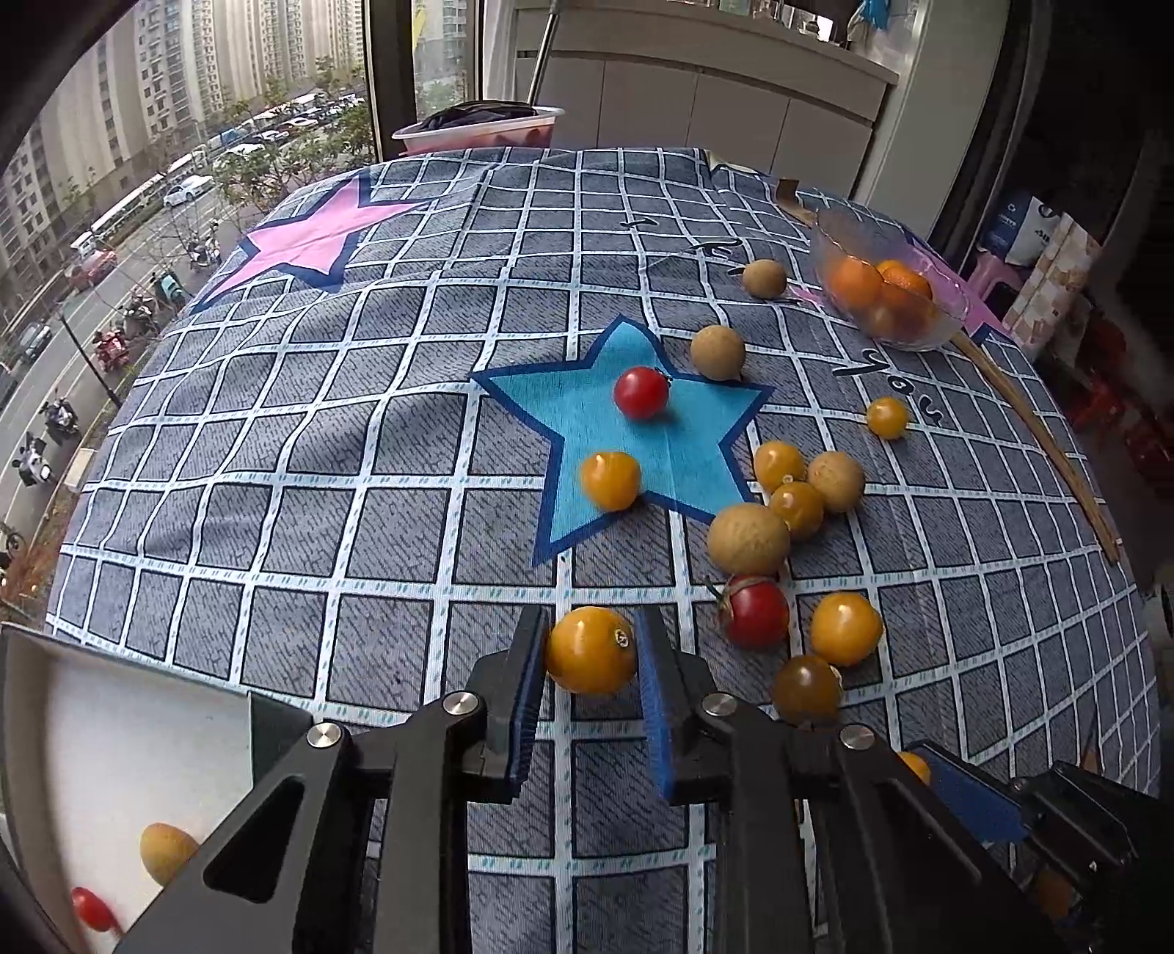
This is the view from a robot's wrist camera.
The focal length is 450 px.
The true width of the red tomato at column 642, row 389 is 2.2 cm.
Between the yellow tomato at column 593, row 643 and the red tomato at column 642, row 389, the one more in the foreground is the yellow tomato.
